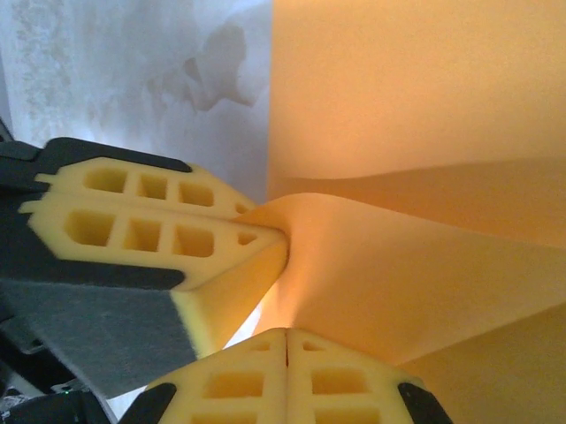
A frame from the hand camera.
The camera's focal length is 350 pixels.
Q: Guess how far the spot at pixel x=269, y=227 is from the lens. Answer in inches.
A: 4.0 inches
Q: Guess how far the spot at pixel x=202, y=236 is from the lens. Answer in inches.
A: 3.7 inches
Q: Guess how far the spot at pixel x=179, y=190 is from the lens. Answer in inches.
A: 4.0 inches
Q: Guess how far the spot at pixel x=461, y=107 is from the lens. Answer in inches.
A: 2.7 inches
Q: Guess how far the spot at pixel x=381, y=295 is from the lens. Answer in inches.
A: 3.3 inches
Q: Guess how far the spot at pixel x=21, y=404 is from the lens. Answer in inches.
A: 14.2 inches
